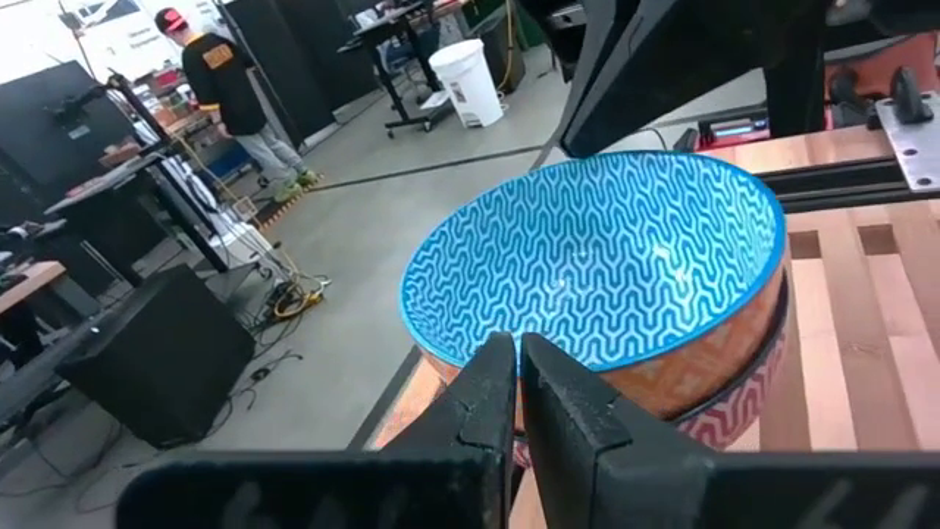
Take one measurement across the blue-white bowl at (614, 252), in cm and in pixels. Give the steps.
True size ~ 12.0 cm
Edges: (428, 237), (774, 302)
Size in pixels = sqrt((774 - 428)**2 + (302 - 237)**2) = 352 px
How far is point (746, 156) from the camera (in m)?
0.589
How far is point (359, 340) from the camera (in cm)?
219.3
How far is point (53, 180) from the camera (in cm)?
241.2
